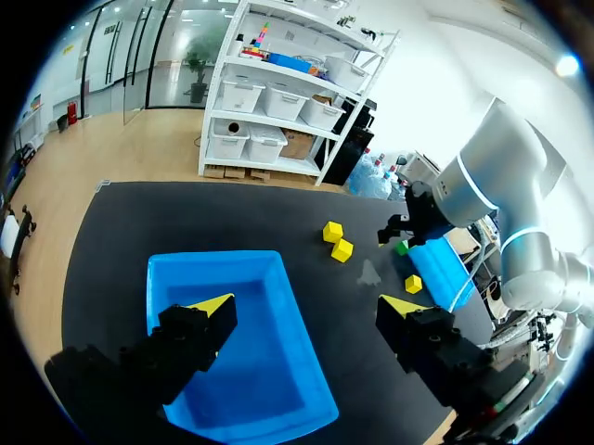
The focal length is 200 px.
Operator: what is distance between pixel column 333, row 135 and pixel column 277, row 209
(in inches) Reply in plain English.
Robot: The estimated distance from pixel column 277, row 209 to pixel column 333, row 135 is 54.0 inches.
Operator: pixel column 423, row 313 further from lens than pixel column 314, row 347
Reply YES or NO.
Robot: NO
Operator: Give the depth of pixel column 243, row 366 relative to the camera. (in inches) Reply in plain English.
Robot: Along the camera's viewing axis, pixel column 243, row 366 is 7.7 inches out.
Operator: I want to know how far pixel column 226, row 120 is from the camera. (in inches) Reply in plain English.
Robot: The distance from the camera to pixel column 226, row 120 comes out to 46.6 inches.
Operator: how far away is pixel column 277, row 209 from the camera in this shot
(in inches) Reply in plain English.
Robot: The camera depth at pixel column 277, row 209 is 16.3 inches.
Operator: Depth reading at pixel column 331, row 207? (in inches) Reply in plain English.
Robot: Seen from the camera, pixel column 331, row 207 lies at a depth of 19.6 inches.
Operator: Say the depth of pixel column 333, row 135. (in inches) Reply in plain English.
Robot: Pixel column 333, row 135 sits 60.3 inches from the camera.
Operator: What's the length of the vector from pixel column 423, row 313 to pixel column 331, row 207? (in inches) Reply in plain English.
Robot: The estimated distance from pixel column 331, row 207 to pixel column 423, row 313 is 17.3 inches.
